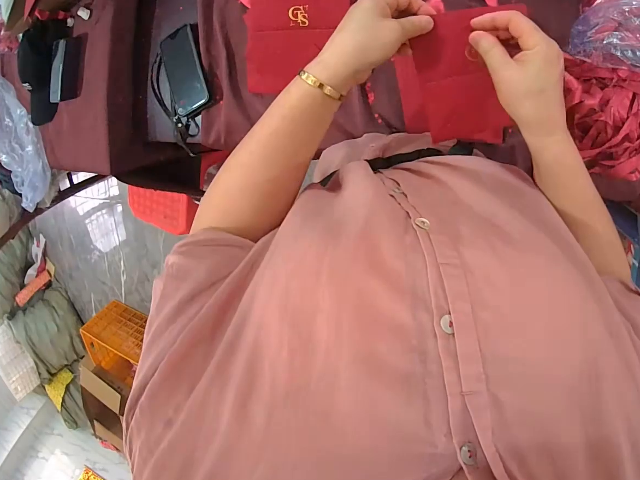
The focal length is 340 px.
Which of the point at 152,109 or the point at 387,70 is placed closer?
the point at 387,70

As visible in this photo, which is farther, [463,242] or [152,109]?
[152,109]

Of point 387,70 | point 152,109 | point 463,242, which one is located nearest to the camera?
point 463,242

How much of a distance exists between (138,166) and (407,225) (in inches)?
25.91

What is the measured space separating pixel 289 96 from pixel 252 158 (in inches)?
2.39

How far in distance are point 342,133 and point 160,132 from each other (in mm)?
359

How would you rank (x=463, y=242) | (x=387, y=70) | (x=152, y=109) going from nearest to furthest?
(x=463, y=242) < (x=387, y=70) < (x=152, y=109)

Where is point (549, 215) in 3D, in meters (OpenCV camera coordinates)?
(0.195, -0.020, 0.237)

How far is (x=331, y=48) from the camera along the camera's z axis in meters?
0.25

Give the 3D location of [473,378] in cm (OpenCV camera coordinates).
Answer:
(7.5, 7.2, 14.7)

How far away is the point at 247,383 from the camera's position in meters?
0.17

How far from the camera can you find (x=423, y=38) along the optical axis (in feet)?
0.90

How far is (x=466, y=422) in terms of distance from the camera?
0.430ft

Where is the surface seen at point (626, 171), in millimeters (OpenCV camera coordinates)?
(464, -105, 346)

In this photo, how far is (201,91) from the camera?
0.50 m

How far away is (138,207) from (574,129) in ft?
4.15

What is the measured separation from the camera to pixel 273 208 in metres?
0.29

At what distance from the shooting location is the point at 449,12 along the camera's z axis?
0.26m

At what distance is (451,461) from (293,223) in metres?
0.19

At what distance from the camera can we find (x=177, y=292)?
249 mm

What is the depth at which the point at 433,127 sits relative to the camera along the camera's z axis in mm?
321

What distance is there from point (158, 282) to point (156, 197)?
34.98 inches
